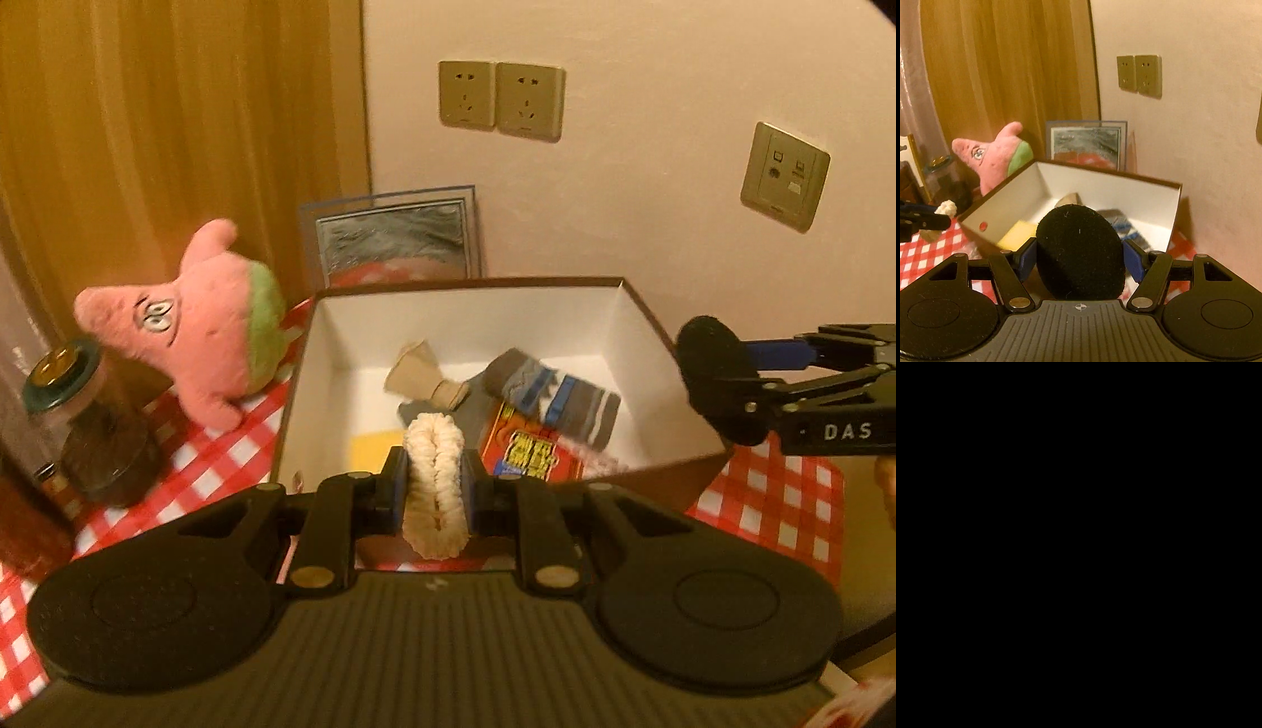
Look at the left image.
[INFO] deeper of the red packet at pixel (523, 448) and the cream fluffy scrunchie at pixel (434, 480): red packet
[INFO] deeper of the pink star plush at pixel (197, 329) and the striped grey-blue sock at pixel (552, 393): striped grey-blue sock
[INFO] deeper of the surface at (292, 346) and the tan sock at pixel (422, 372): surface at (292, 346)
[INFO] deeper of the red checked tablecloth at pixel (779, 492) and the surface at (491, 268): surface at (491, 268)
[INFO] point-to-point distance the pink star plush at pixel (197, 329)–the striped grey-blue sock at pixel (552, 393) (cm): 37
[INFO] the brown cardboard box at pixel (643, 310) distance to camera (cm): 39
